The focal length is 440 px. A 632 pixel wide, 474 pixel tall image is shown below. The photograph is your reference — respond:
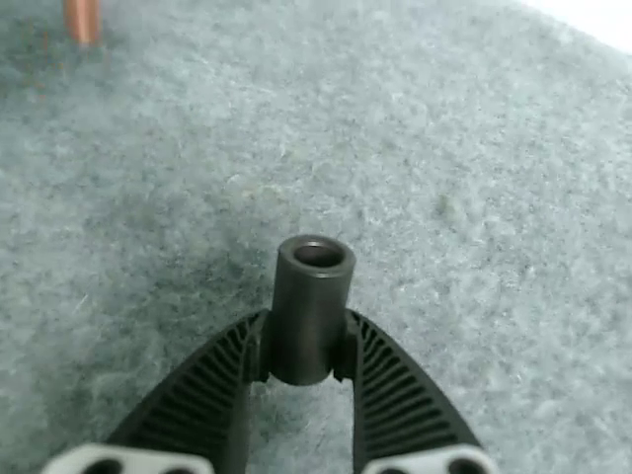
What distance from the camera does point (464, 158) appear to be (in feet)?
0.82

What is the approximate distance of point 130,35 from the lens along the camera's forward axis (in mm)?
252

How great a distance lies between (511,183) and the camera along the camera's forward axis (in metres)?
0.25

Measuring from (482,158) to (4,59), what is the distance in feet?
0.84

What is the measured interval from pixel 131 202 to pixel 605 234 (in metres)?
0.24

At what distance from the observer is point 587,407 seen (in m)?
0.18

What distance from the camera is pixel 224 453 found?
3.09 inches

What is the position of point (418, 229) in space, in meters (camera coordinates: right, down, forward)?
(0.044, -0.004, 0.216)

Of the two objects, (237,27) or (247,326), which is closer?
(247,326)

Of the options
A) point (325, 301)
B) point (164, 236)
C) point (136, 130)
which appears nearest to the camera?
point (325, 301)

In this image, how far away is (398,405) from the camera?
9.0 centimetres

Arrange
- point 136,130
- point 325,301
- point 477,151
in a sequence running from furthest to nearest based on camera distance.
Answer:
1. point 477,151
2. point 136,130
3. point 325,301

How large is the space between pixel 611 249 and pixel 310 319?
7.76 inches

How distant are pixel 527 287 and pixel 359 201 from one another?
0.291ft

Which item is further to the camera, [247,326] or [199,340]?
[199,340]

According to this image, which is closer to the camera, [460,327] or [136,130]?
[460,327]

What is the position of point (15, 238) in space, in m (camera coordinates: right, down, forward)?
(-0.122, 0.000, 0.175)

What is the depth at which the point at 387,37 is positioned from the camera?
30.1 cm

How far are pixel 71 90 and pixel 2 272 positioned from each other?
0.333 ft

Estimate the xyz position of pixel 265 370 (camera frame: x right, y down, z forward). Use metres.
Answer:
(-0.016, 0.035, 0.116)

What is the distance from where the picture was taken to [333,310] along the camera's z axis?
0.11 metres

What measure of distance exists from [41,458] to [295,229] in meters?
0.12

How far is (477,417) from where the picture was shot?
17.2 centimetres
